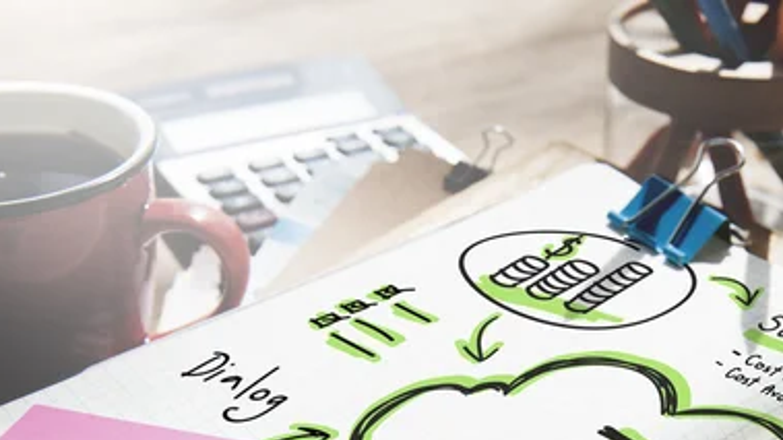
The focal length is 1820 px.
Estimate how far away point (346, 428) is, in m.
0.537
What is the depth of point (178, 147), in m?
0.697
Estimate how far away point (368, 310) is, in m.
0.577
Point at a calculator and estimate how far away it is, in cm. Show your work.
Pixel: (275, 137)
Opposite edges: (155, 158), (420, 120)
Size in the image = √((420 - 155)² + (158 - 120)²) = 268 px
Actual size ≈ 10.5 cm
Distance from the camera = focal length × actual size / size in the image = 1820 × 10.5 / 268 = 71.3 cm
